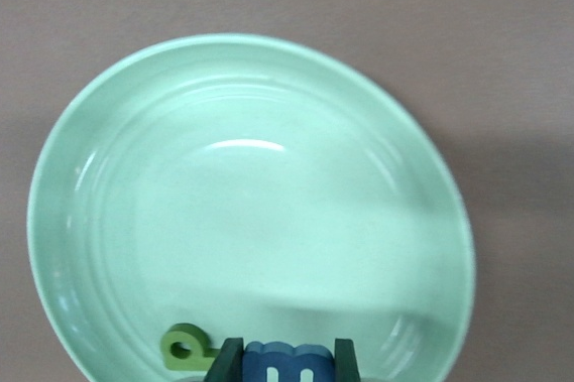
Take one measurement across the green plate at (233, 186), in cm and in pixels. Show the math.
Real size ≈ 18.9 cm
Edges: (28, 218), (466, 218)
Apparent size = 466 - 28 = 438 px
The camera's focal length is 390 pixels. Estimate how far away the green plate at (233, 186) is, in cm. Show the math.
Depth = focal length * real size / apparent size = 390 * 18.9 / 438 = 16.8 cm
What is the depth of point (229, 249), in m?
0.192
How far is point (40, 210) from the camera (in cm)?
17.8
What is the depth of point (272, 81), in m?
0.162
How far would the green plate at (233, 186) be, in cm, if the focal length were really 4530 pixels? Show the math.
Depth = focal length * real size / apparent size = 4530 * 18.9 / 438 = 195.5 cm
